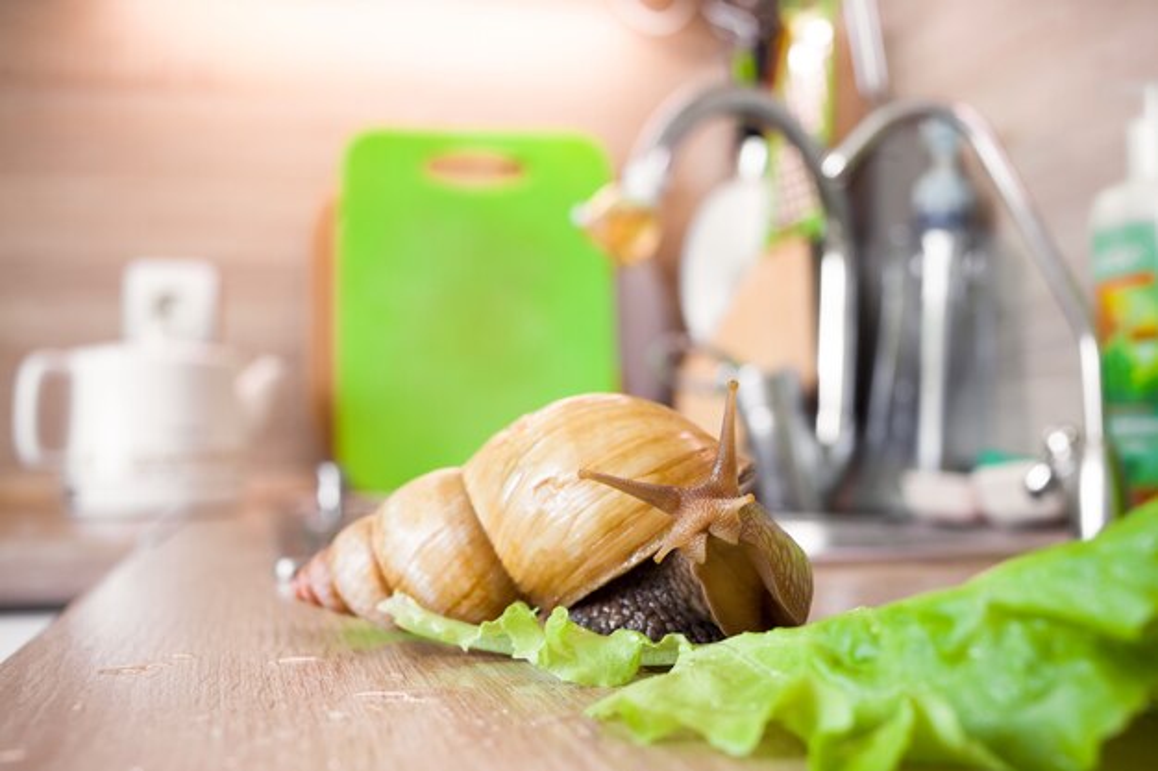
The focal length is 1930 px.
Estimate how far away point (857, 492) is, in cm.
121.0
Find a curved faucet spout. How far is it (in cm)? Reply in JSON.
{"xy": [831, 257], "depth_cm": 116.3}
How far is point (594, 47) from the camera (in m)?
1.643
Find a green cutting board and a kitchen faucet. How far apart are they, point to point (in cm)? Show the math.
Green cutting board: pixel (461, 294), depth ≈ 150.7 cm
Kitchen faucet: pixel (777, 394), depth ≈ 110.8 cm
Gap across the image ≈ 22.0 cm
Depth gap = 150.7 − 110.8 = 39.9 cm
Straight-line distance = √(gap across the image² + depth gap²) = √(22.0² + 39.9²) = 45.6 cm
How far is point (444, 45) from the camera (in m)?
1.608
